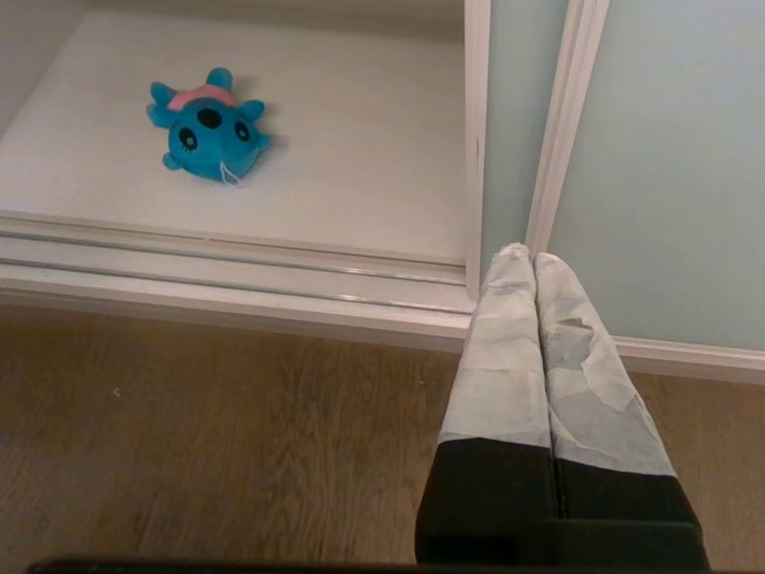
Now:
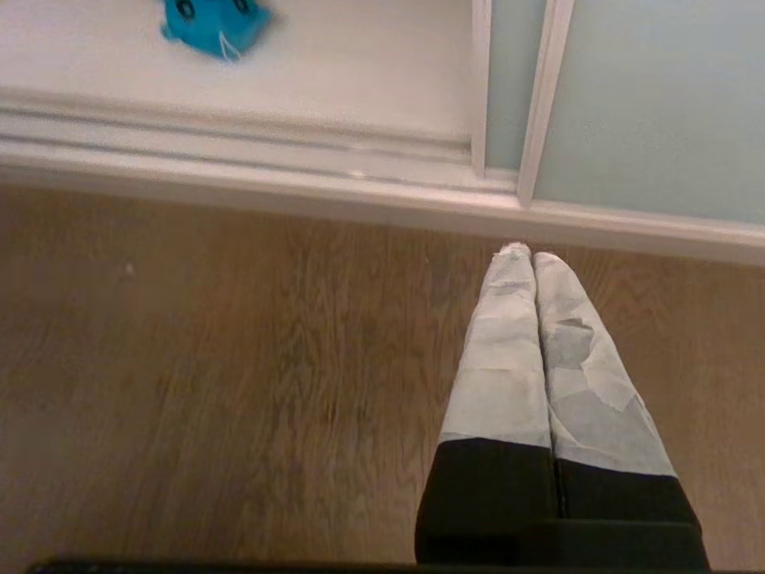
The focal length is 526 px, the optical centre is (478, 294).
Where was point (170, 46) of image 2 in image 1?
[171, 174]
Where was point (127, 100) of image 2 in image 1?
[126, 224]
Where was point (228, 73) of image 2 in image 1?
[227, 198]
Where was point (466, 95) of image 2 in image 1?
[460, 218]
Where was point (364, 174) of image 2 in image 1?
[357, 297]
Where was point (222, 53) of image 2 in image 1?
[222, 179]
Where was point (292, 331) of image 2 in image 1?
[280, 460]
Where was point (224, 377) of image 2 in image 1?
[207, 512]
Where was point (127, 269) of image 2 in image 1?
[114, 392]
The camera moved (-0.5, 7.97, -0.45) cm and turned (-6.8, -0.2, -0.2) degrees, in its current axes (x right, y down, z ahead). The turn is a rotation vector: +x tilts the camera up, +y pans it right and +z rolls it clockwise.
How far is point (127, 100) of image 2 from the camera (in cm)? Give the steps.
Same point in image 1: (126, 224)
Lens distortion: small
Without the rotation = (126, 224) rotated by (6.8, 0.2, 0.2) degrees = (121, 158)
Parallax in y = 158 - 100 = 58 px
Pixels from centre = 158 - 294 = -136 px
Depth = (focal length · move down - pixels from centre · move ahead) / parallax = (526 · 7.97 - (-136) · (-0.45)) / 58 = (4192.22 - 61.2) / 58 = 4131.02 / 58 = 71.2 cm
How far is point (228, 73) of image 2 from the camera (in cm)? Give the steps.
Same point in image 1: (227, 198)
Lens distortion: small
Without the rotation = (227, 198) rotated by (6.8, 0.2, 0.2) degrees = (222, 131)
Parallax in y = 131 - 73 = 58 px
Pixels from centre = 131 - 294 = -163 px
Depth = (focal length · move down - pixels from centre · move ahead) / parallax = (526 · 7.97 - (-163) · (-0.45)) / 58 = (4192.22 - 73.35) / 58 = 4118.87 / 58 = 71.0 cm
